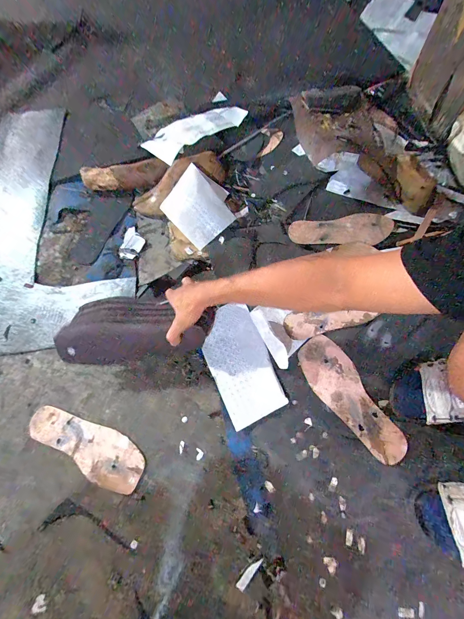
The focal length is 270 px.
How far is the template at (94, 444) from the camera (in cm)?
53.3
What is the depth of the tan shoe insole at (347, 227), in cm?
63.2
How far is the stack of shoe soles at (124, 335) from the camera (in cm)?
53.9
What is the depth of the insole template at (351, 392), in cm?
52.8
